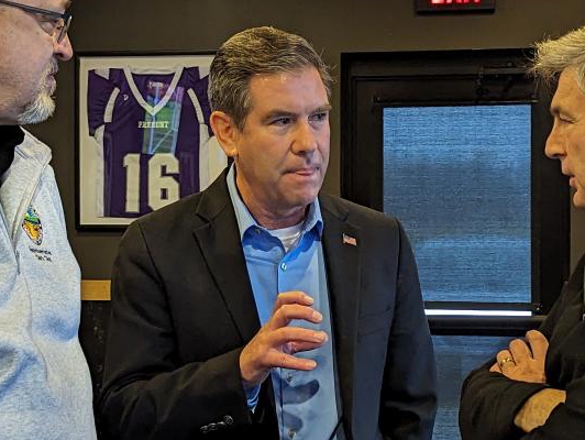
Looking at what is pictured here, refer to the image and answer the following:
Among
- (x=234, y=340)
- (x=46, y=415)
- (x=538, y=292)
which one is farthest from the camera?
(x=538, y=292)

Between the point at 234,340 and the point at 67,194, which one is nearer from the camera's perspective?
the point at 234,340

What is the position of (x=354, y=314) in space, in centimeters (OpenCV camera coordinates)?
(12, 19, 192)

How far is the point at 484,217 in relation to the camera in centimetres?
485

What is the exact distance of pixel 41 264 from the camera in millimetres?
1533

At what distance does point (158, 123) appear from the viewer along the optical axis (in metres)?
4.98

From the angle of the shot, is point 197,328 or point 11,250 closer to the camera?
point 11,250

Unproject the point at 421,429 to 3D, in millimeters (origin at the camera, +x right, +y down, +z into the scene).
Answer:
(264, 429, 1987)

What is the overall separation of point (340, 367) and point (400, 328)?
0.64 ft

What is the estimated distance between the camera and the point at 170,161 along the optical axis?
4982 millimetres

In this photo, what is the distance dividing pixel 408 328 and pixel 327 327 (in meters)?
0.20

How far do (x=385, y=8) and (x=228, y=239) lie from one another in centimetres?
319

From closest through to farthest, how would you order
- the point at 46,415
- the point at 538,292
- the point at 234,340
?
the point at 46,415, the point at 234,340, the point at 538,292

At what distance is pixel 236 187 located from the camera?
2026 mm

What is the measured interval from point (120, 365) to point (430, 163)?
324 centimetres

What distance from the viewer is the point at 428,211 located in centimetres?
488

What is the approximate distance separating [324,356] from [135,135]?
3282 millimetres

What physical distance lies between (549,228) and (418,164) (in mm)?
711

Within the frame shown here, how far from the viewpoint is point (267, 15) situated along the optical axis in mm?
4963

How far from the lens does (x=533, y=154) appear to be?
4827 mm

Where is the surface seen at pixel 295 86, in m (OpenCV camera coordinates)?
(0.01, -0.27, 1.96)

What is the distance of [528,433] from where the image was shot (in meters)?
1.58
